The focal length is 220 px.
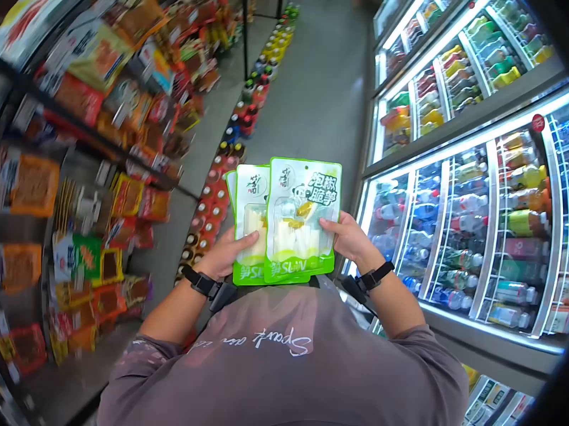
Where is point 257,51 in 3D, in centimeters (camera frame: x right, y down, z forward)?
(-18.7, -132.4, 141.6)

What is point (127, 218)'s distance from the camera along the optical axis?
0.814m

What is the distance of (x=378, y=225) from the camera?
1.362 meters

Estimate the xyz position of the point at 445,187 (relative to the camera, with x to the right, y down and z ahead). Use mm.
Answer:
(724, -105, 777)

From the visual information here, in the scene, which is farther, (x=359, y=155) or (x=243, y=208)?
(x=359, y=155)

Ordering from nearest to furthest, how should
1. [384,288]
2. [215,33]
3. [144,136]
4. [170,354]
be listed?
[170,354] → [384,288] → [144,136] → [215,33]

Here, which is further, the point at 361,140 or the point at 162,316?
the point at 361,140

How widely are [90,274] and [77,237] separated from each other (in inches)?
6.66

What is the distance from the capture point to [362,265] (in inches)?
17.05

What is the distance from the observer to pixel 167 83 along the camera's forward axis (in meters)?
0.670

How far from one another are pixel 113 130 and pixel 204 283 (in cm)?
65.1

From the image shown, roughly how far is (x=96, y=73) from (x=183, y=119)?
32.97 inches

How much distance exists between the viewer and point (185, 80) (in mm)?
890

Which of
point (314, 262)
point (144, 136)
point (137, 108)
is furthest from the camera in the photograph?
point (144, 136)

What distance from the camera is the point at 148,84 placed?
2.239 feet

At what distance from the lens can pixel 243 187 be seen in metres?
0.393

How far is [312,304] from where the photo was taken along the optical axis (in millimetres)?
349

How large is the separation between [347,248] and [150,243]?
1.208 metres

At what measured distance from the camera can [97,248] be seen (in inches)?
25.00

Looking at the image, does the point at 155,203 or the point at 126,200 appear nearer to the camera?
the point at 126,200

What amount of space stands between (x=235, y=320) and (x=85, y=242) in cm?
70.0

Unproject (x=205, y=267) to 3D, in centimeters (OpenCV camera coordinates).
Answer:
(-14.5, 10.4, 38.1)

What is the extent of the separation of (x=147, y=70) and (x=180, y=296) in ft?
1.904
